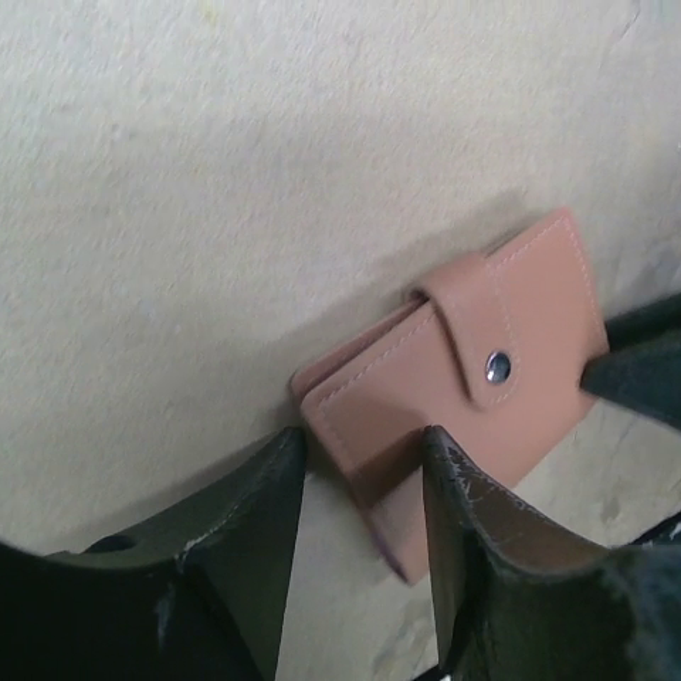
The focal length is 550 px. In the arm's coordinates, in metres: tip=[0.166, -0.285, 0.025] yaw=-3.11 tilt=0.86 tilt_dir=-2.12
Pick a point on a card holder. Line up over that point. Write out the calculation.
Card holder: at (485, 351)
Where the gripper would land: (362, 438)
Gap right in the image ≈ 0.034 m
Gap up in the image ≈ 0.022 m
Image right, in the arm's axes = (cos(yaw), sin(yaw)) = (cos(-3.11), sin(-3.11)) = (-1.000, -0.032)
Image up, in the arm's axes = (-sin(yaw), cos(yaw)) = (0.032, -1.000)
Move = gap right × image right + gap up × image up = 0.034 × (-1.000, -0.032) + 0.022 × (0.032, -1.000) = (-0.033, -0.023) m
New position = tip + move = (0.166, -0.285) + (-0.033, -0.023) = (0.133, -0.308) m
Length of the move = √((-0.033)² + (-0.023)²) = 0.040 m
Lined up already (within 0.02 m)? 0.040 ≥ 0.02, so no
